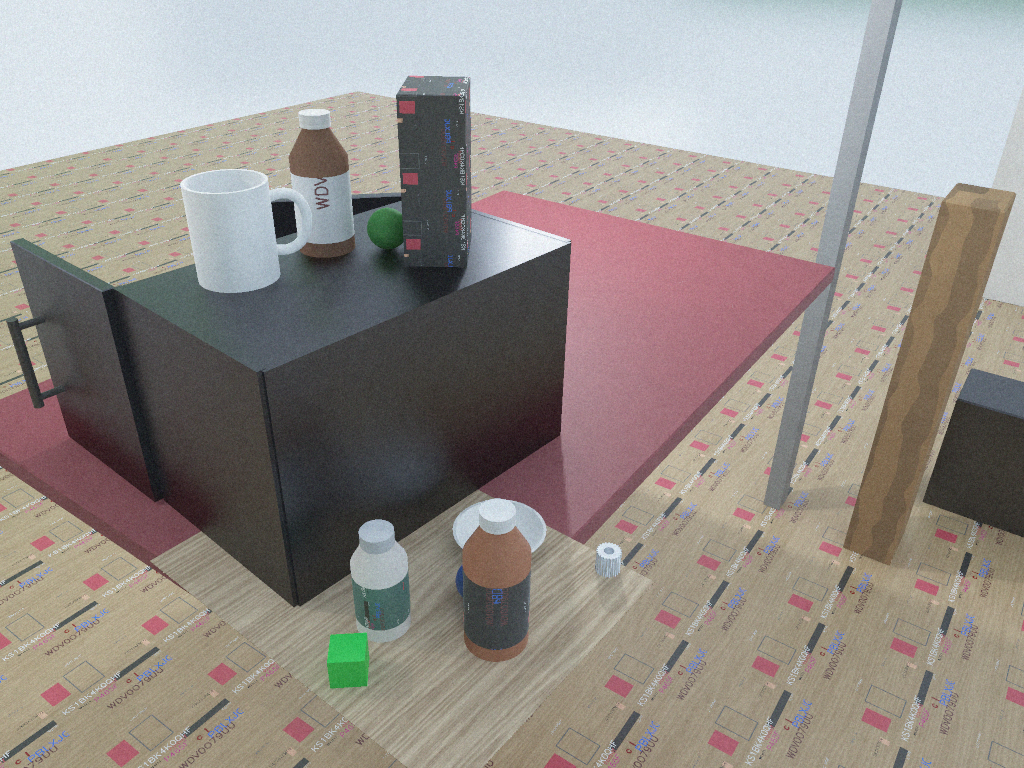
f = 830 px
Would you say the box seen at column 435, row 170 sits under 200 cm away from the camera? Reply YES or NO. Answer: YES
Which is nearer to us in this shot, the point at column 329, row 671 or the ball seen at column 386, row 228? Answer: the point at column 329, row 671
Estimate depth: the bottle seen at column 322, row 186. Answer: around 82.1 cm
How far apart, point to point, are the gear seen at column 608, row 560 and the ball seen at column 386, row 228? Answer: around 40.0 cm
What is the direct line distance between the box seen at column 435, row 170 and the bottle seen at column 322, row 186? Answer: around 11.8 cm
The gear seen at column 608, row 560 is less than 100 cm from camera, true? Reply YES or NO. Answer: YES
